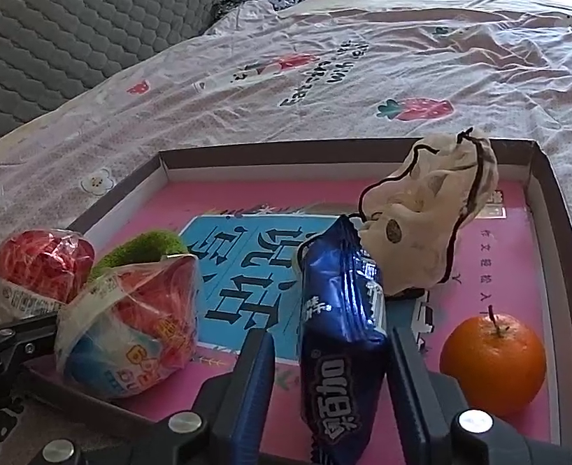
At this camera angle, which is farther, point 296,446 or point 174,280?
point 174,280

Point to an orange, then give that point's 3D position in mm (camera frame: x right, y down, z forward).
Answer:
(492, 363), at (66, 43, 124)

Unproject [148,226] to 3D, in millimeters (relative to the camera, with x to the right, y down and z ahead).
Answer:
(-104, -5, 314)

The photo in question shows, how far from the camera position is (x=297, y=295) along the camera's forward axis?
0.214 meters

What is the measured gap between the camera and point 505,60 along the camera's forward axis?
1.553 ft

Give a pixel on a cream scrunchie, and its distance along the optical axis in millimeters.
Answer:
[429, 217], 157 millimeters

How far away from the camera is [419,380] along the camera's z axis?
87 mm

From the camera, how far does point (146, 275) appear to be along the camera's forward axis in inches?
6.68

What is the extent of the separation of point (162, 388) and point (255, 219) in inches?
5.37

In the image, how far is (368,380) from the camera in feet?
0.375

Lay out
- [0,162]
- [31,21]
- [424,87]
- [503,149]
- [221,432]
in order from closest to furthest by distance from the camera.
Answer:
[221,432]
[503,149]
[424,87]
[0,162]
[31,21]

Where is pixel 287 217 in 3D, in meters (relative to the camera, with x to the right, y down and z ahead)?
(0.001, -0.010, 0.280)

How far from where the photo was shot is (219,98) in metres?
0.525

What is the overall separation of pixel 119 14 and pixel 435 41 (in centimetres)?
80.3

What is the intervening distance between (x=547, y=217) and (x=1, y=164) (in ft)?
2.166

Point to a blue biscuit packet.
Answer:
(338,342)

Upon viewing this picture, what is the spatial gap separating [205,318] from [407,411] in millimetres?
149

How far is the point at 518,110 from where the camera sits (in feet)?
1.181

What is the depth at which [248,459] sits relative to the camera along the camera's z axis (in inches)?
2.89

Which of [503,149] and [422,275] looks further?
[503,149]
